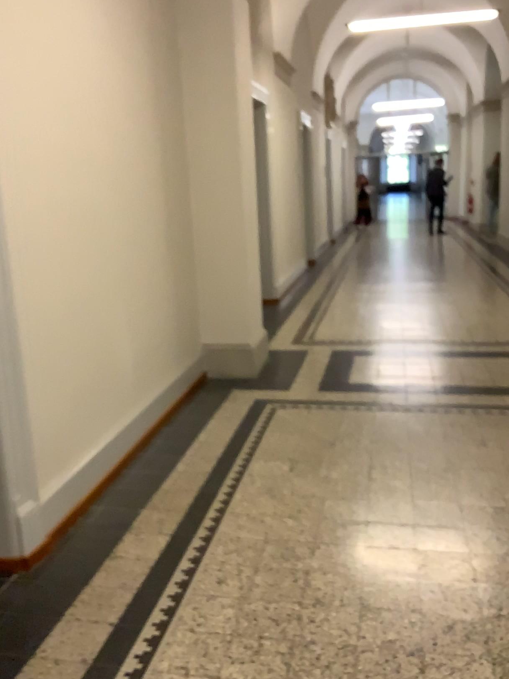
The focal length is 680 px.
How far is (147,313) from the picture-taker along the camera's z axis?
4112 millimetres

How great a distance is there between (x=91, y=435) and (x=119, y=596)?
3.41 feet

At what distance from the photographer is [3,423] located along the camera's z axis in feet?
8.41

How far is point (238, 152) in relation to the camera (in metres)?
4.88

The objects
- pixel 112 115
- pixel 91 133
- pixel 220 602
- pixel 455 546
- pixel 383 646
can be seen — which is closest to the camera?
pixel 383 646

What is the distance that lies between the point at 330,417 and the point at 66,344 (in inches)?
70.9

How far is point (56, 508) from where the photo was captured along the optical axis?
9.67 feet

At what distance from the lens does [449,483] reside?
3216 millimetres

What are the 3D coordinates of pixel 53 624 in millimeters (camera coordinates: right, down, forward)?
(-679, 962, 2314)

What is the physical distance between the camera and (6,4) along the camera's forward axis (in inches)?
102

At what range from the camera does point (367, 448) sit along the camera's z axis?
3.68 meters

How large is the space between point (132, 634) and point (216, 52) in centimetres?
383

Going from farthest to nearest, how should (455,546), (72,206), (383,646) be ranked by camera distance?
(72,206)
(455,546)
(383,646)

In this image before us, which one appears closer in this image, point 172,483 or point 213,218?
point 172,483

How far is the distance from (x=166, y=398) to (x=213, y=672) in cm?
240

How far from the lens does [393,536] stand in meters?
2.77

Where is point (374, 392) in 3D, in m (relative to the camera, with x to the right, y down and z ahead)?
(0.81, 0.36, 4.62)

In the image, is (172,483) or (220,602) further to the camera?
(172,483)

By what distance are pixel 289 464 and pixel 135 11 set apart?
2770mm

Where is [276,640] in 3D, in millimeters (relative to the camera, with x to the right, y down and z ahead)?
(71, 962, 2193)

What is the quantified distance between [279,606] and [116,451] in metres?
1.47

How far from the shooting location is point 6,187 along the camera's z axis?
8.46 ft
